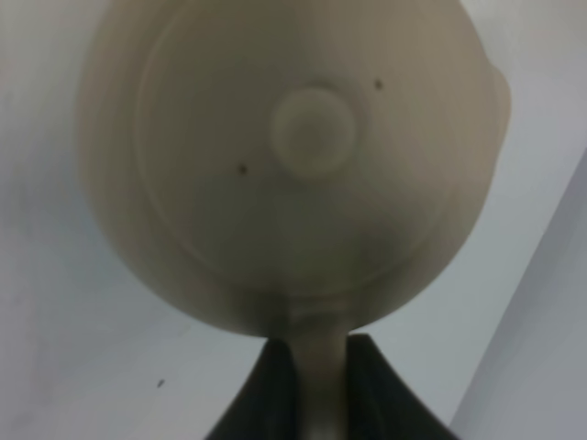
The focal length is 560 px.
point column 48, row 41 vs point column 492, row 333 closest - point column 48, row 41
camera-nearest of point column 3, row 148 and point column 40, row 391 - point column 3, row 148
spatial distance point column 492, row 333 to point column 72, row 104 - 45.7 centimetres
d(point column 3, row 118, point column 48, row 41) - 2.7 centimetres
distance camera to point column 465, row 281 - 43.0 centimetres
